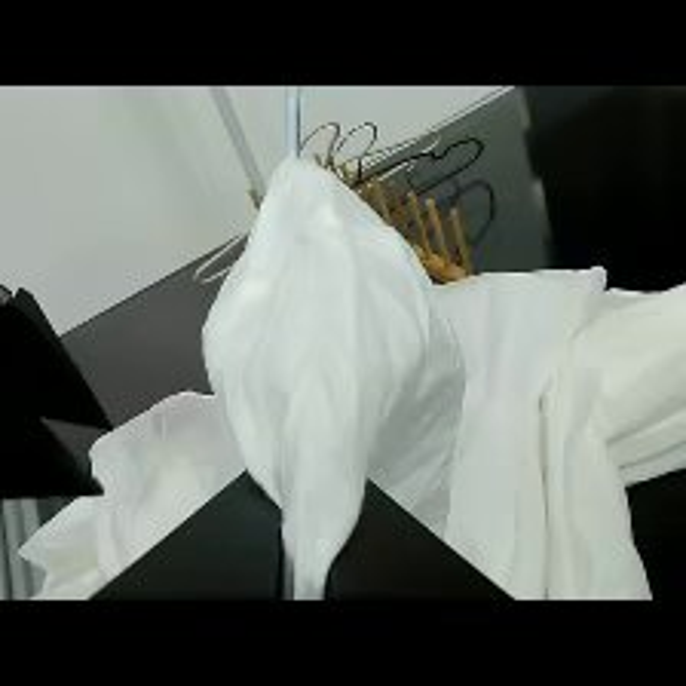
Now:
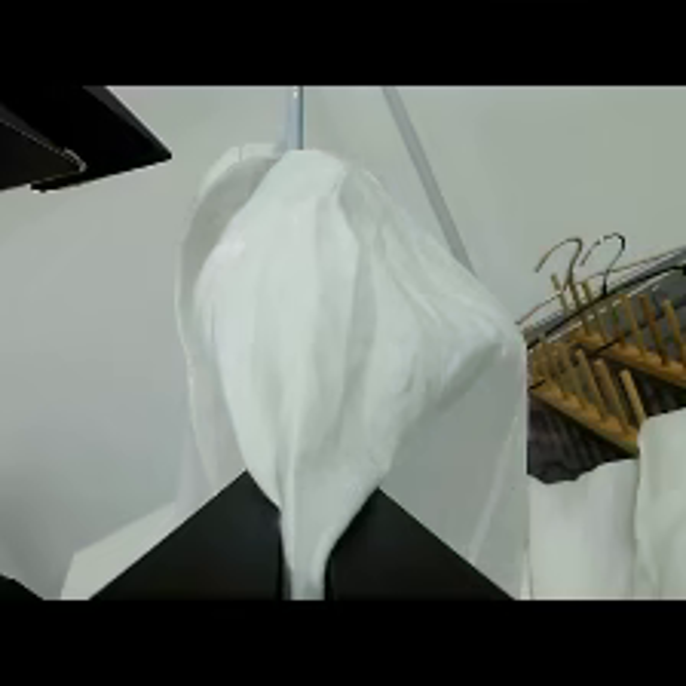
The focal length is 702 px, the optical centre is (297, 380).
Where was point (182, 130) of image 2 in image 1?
out of view
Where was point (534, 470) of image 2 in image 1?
hidden
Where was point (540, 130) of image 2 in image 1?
out of view
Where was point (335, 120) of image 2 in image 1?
out of view
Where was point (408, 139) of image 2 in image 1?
out of view
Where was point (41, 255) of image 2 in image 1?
out of view
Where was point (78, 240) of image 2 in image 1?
out of view
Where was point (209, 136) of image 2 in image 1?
out of view
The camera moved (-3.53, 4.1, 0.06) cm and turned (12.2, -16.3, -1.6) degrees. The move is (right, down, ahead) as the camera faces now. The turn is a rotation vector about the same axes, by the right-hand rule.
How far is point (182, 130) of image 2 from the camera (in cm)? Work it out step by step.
Same point in image 1: out of view, so can't triangulate
Estimated depth: about 95.8 cm
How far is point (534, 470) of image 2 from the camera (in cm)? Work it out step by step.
Same point in image 1: hidden, so can't triangulate
Estimated depth: about 73.6 cm
